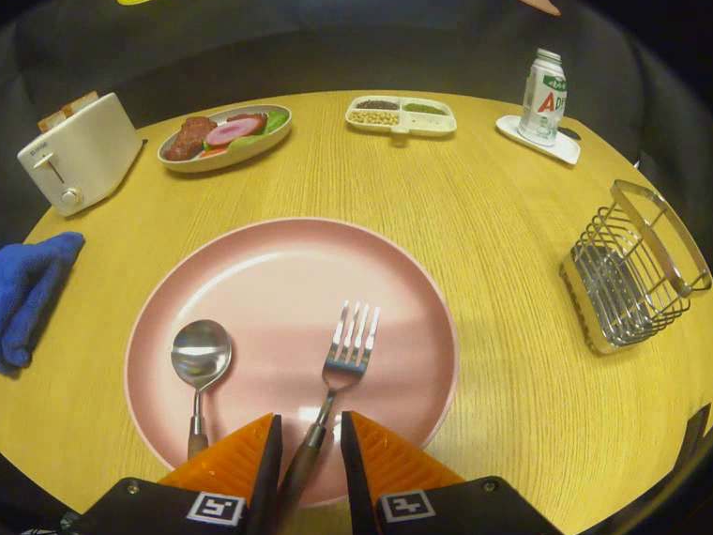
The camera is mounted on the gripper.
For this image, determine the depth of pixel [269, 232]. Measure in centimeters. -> 22.4 centimeters or so.
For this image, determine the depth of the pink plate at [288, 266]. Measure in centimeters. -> 22.3 centimeters or so.
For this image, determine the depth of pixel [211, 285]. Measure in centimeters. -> 21.0 centimeters or so.
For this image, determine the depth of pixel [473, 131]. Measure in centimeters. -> 40.0 centimeters or so.
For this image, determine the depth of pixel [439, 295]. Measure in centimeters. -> 18.4 centimeters or so.
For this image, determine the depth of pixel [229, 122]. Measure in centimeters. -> 38.2 centimeters or so.
